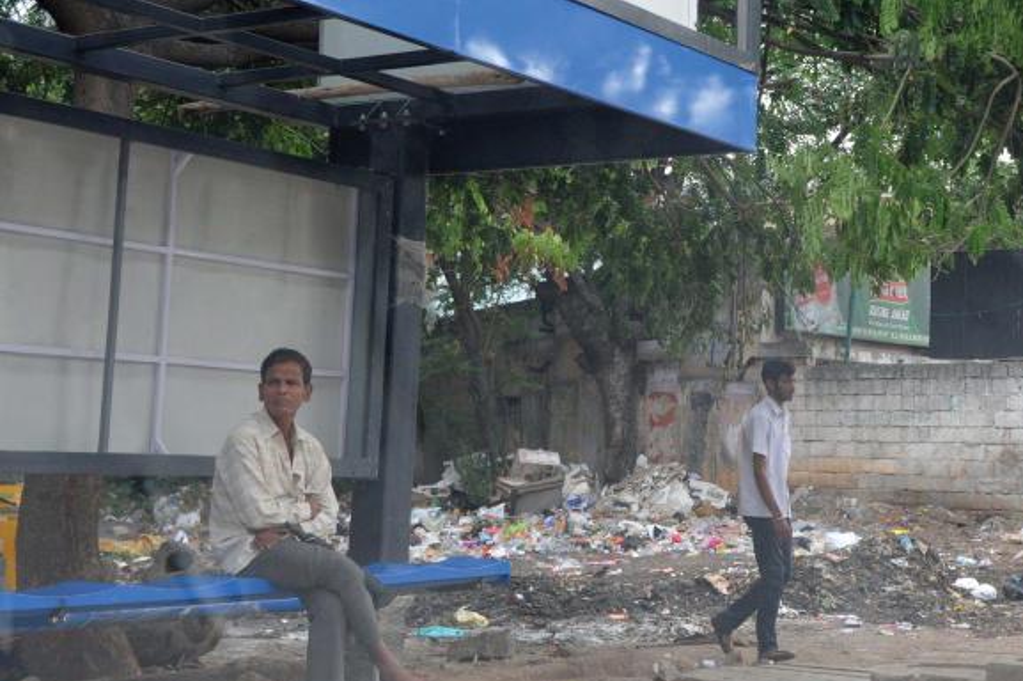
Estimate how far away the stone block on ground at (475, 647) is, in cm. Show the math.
Edges: (446, 649), (513, 642)
Actual span ≈ 38.4 cm
Apparent span = √((513 - 446)² + (649 - 642)²) = 67 px
Focal length ≈ 1570 px
Depth = focal length × actual span / apparent span = 1570 × 38.4 / 67 = 899.8 cm
